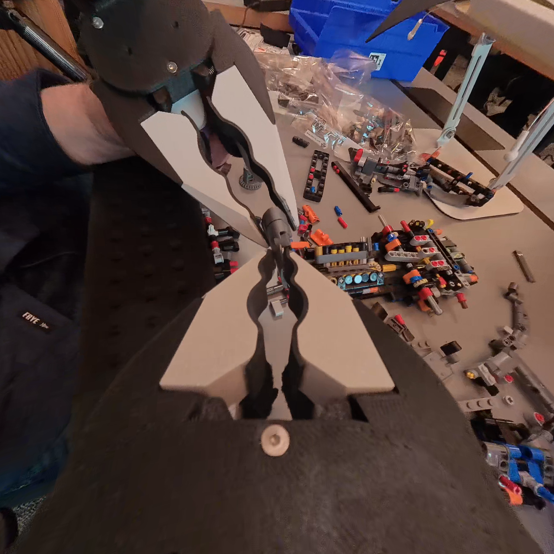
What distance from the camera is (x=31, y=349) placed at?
9.54 inches

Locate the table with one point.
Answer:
(468,252)

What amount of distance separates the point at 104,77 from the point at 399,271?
0.283 m

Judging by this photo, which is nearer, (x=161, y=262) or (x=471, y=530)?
(x=471, y=530)

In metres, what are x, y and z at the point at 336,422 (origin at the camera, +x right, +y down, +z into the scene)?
(0.013, 0.032, 0.053)

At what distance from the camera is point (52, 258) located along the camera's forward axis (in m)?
0.281

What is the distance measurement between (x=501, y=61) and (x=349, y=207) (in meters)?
2.032

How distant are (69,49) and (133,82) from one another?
69.1 centimetres

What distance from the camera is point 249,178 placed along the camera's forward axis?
0.948 ft

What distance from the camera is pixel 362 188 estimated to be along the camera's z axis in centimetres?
33.0

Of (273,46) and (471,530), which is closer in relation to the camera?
(471,530)

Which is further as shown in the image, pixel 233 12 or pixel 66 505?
pixel 233 12

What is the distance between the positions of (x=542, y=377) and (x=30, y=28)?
0.792 m

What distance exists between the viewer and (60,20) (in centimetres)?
51.1

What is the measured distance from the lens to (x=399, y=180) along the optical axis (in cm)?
35.0

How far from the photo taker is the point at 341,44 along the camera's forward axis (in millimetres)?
486

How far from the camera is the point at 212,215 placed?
0.266m

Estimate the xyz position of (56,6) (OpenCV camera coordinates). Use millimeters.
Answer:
(-459, -563, 496)
